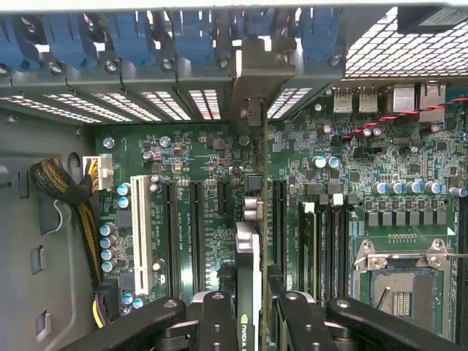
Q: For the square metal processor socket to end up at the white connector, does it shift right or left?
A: left
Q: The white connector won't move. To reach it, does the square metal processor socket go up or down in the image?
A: up
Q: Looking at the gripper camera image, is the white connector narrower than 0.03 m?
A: yep
